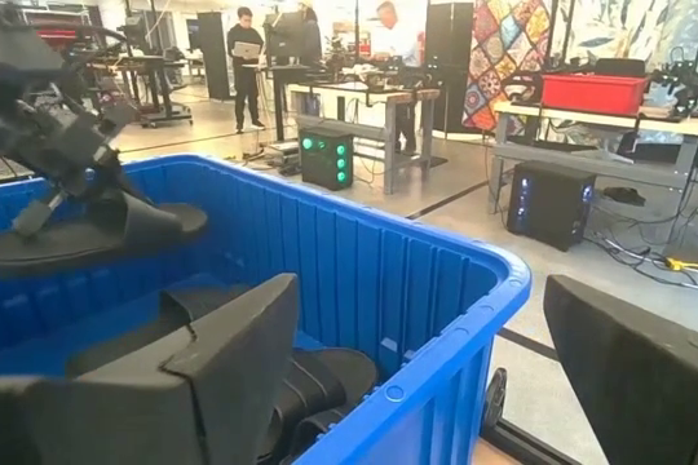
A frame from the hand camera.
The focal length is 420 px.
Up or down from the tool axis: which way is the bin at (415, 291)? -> down
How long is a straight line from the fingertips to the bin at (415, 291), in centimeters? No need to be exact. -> 28cm
